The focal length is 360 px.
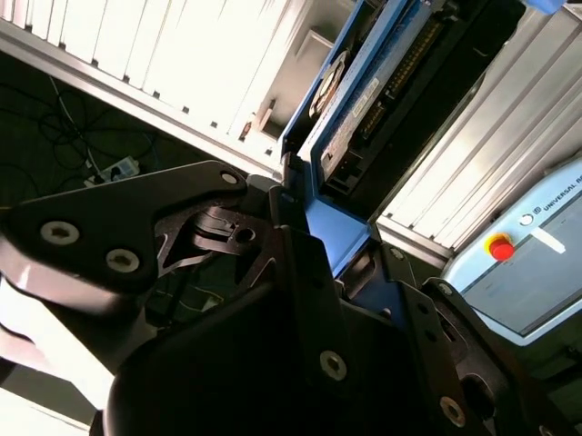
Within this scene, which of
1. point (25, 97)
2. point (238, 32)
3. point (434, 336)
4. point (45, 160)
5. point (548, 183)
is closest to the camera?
point (434, 336)

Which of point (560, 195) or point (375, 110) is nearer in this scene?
point (375, 110)

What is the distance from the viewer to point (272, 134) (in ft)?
1.413

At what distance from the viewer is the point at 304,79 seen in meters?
0.430

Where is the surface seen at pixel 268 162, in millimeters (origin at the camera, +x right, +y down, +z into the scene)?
(-29, -74, 494)

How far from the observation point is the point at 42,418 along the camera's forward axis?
0.320 meters

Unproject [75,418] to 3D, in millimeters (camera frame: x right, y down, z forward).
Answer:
(-197, 186, 326)

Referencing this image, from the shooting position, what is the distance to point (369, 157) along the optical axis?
5.05 inches

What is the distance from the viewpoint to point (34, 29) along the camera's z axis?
0.418 meters

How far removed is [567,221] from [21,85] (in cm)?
160.7

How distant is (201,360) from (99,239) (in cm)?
3.1

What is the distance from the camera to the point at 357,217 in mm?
134

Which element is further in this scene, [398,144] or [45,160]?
[45,160]

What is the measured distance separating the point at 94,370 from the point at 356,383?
0.155ft

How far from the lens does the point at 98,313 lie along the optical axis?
2.62 inches

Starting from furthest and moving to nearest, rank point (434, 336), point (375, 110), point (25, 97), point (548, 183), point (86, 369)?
point (25, 97) > point (548, 183) > point (375, 110) > point (434, 336) > point (86, 369)

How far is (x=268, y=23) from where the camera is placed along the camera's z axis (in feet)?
1.339

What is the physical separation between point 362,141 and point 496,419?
9.0 cm

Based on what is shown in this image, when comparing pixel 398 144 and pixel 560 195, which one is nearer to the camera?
pixel 398 144

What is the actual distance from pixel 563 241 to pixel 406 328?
0.549 metres

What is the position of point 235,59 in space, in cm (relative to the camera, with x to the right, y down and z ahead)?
(-6.6, -18.8, 42.9)

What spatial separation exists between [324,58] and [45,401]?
0.447m

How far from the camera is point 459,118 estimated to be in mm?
456
